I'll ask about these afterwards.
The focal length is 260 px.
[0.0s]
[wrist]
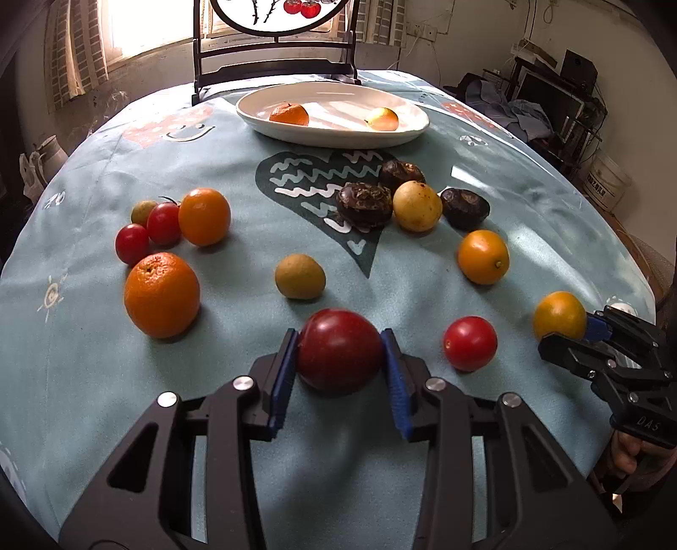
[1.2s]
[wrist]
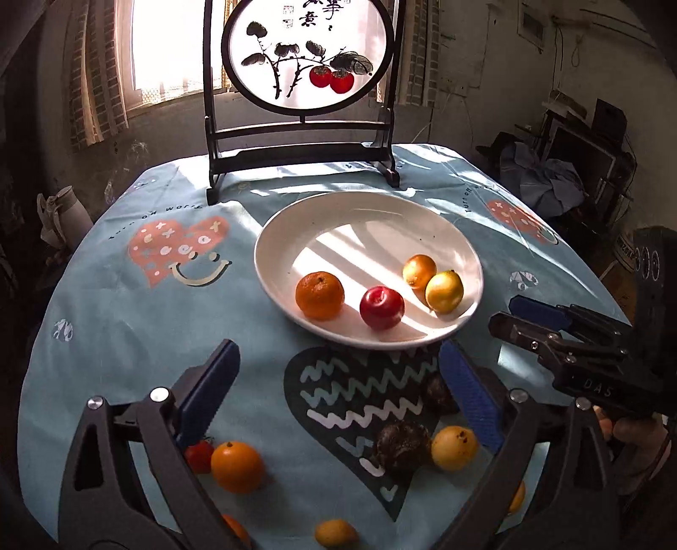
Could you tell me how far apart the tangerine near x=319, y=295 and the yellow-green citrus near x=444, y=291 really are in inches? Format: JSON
{"answer_in": 4.7}
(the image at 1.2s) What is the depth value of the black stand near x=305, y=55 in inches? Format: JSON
{"answer_in": 13.3}
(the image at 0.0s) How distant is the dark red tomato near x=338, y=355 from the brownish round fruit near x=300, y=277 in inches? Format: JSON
{"answer_in": 2.1}
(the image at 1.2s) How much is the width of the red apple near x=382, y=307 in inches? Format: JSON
{"answer_in": 1.5}
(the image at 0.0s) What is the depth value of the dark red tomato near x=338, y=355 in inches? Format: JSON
{"answer_in": 3.8}
